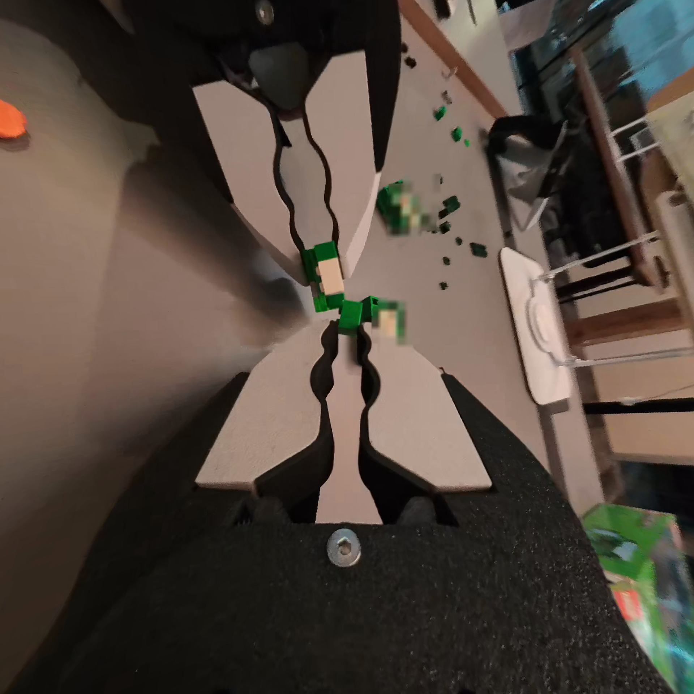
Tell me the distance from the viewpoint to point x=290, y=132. 21.5cm
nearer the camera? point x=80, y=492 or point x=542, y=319 point x=80, y=492
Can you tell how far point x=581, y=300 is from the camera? 312.0cm
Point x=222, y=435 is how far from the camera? 7.3cm
